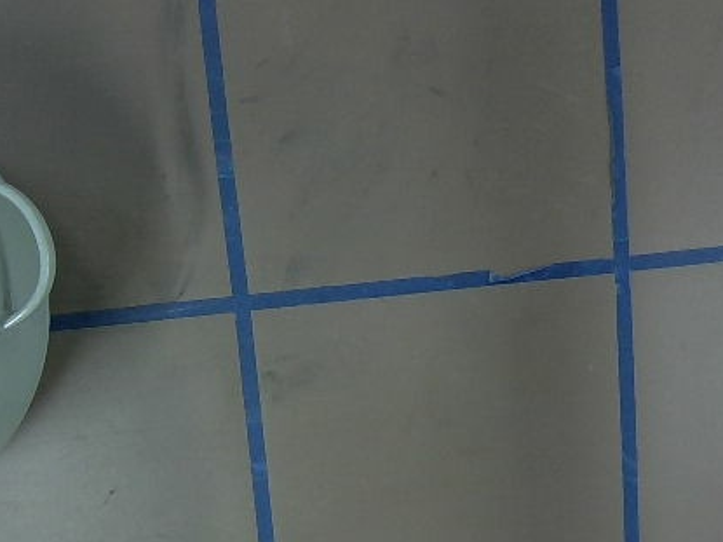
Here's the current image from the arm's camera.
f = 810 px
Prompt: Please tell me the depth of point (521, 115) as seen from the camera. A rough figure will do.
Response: around 49 cm

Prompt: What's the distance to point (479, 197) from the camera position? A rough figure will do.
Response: around 50 cm

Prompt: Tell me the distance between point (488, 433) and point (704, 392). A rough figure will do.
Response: around 14 cm

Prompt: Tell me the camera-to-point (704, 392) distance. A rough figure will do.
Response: around 52 cm

